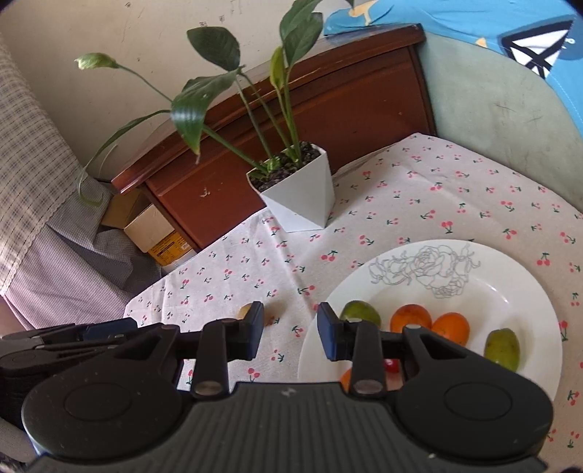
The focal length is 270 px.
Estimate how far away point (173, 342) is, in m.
0.08
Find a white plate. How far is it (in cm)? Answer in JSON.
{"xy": [472, 279], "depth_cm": 18.1}
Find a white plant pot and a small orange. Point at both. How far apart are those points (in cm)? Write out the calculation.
White plant pot: pixel (300, 201), depth ≈ 29.6 cm
Small orange: pixel (452, 326), depth ≈ 14.7 cm
Offset across the image ≈ 13.7 cm
Depth offset = 29.6 − 14.7 = 14.9 cm
Distance = √(offset across the image² + depth offset²) = √(13.7² + 14.9²) = 20.2 cm
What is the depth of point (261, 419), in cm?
4.6
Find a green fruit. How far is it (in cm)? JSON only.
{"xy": [357, 311], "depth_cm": 18.8}
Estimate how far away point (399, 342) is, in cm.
8.4
